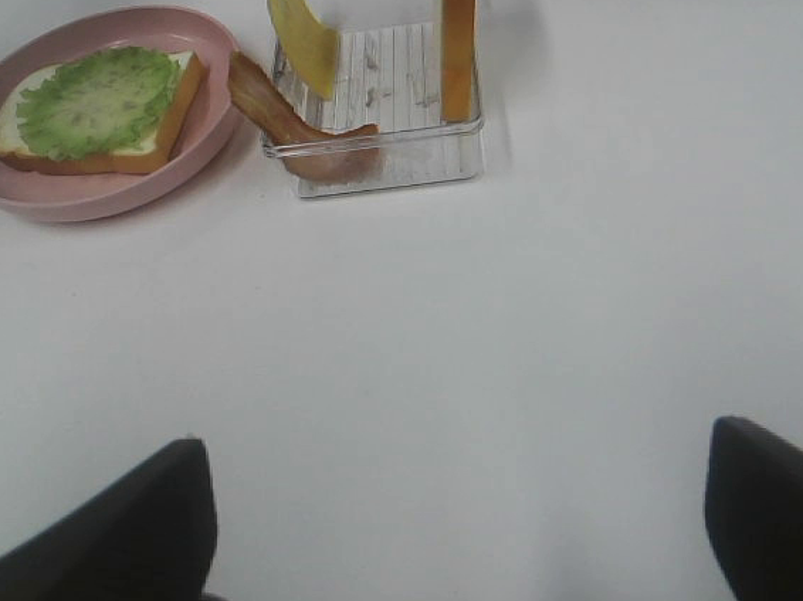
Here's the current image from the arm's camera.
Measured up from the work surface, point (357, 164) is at 25 millimetres.
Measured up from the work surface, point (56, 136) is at 29 millimetres.
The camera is 326 millimetres above the work surface.
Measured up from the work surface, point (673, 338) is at 0 millimetres.
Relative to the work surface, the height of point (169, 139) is 18 millimetres.
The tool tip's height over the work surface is 210 millimetres.
